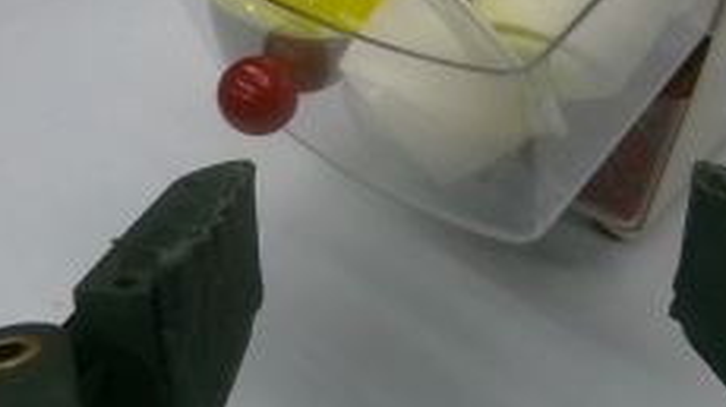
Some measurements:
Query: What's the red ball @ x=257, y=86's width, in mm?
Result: 17 mm
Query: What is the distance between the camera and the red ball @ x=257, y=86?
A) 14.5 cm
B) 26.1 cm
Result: A
